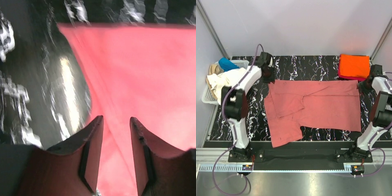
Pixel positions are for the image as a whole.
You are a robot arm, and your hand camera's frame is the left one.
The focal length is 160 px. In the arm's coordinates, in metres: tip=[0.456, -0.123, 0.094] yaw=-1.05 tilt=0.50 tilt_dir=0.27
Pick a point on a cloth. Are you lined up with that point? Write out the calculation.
Cloth: pixel (163, 73)
Going straight down, the gripper lands at: (109, 92)
Gap right in the picture ≈ 0.073 m
Gap up in the picture ≈ 0.026 m
Picture right, in the arm's axes = (cos(yaw), sin(yaw)) = (cos(-1.05), sin(-1.05)) = (0.498, -0.867)
Picture up, in the arm's axes = (-sin(yaw), cos(yaw)) = (0.867, 0.498)
Move = gap right × picture right + gap up × picture up = 0.073 × (0.498, -0.867) + 0.026 × (0.867, 0.498) = (0.059, -0.050) m
Goal = tip + move = (0.456, -0.123) + (0.059, -0.050) = (0.515, -0.173) m
Length of the move = √(0.059² + (-0.050)²) = 0.077 m
Lined up (within 0.02 m)? 0.077 ≥ 0.02, so no
